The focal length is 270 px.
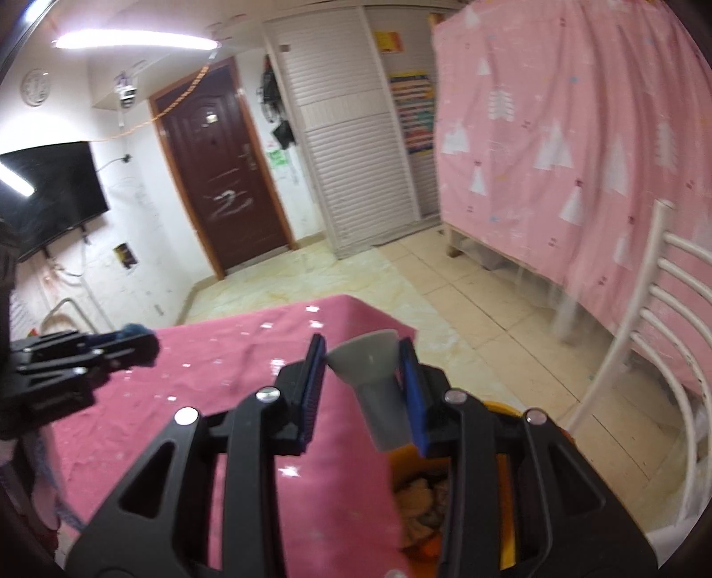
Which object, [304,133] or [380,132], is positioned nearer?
[304,133]

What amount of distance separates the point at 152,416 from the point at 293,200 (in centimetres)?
241.3

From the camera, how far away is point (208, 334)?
1.104 feet

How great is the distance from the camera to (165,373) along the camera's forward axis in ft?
0.921

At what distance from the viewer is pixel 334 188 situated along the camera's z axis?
74.72 inches

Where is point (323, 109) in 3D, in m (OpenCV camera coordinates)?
(-0.260, -1.184, 1.613)

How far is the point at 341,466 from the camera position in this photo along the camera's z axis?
0.159m

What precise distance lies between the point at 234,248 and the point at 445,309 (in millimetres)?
2063

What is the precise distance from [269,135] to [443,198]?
161.3 centimetres

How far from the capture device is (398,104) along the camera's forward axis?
1758 mm

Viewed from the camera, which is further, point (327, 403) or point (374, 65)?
point (374, 65)

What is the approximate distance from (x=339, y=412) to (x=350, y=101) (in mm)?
1984

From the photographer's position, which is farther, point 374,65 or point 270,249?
point 270,249

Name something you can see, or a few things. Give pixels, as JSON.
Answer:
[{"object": "white slatted chair", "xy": [659, 356]}, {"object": "yellow bin", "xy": [503, 485]}]

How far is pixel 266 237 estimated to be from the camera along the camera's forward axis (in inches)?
99.24

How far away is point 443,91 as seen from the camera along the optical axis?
4.019 feet

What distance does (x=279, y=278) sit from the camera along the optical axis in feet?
7.143

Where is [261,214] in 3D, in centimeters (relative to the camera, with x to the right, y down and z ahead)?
(-94.1, -62.9, 241.2)
